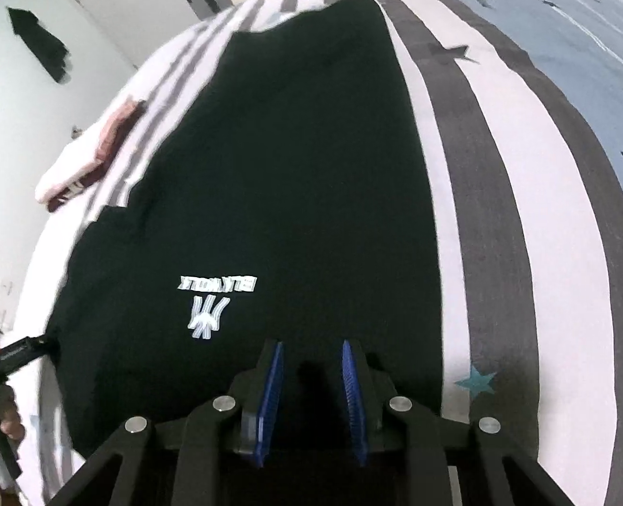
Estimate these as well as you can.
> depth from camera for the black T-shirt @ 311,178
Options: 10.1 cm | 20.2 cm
20.2 cm
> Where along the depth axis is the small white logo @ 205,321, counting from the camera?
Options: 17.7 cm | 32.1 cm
17.7 cm
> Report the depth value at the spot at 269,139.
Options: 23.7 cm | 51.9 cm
23.7 cm
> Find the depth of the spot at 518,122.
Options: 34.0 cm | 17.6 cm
17.6 cm
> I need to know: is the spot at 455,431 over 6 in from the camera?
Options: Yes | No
No
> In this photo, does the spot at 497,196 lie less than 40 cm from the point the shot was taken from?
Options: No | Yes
Yes
